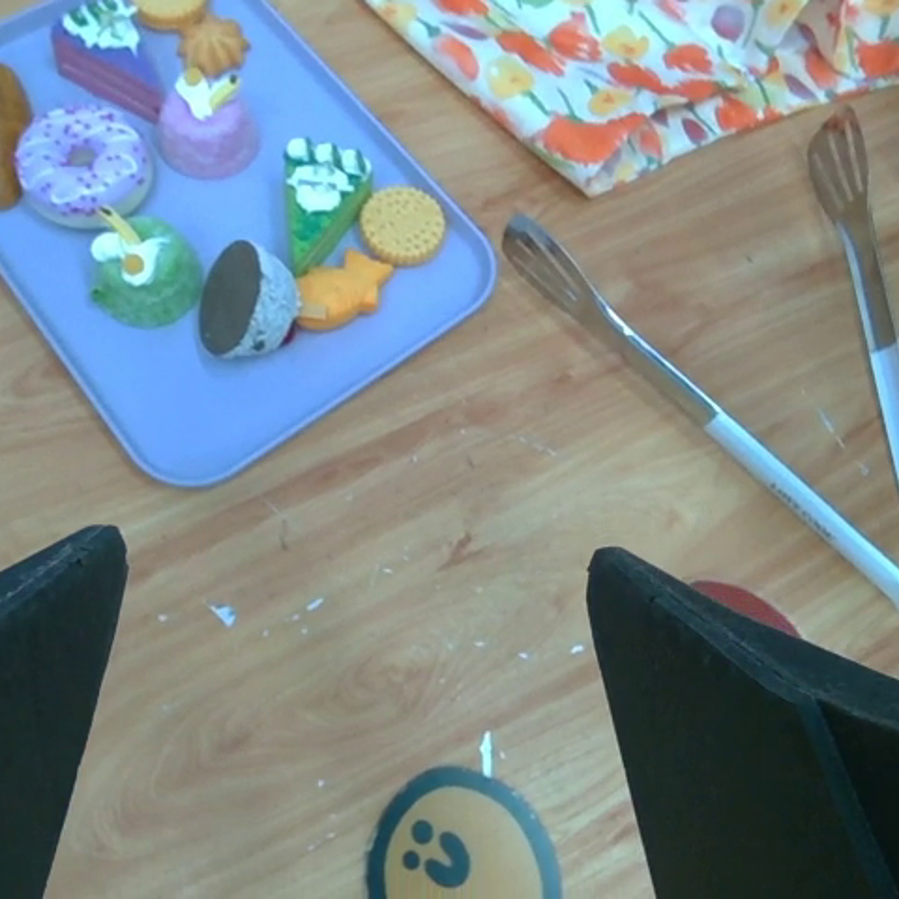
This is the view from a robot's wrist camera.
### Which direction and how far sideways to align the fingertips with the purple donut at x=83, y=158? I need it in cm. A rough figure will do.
Left: 15 centimeters

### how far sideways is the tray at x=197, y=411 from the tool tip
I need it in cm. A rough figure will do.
Left: 8 centimeters

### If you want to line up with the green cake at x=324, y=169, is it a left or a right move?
Left

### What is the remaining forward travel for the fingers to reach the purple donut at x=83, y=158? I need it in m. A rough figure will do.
0.31 meters

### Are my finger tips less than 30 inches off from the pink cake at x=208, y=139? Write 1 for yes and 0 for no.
1

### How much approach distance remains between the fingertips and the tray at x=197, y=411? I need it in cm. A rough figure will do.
20 centimeters

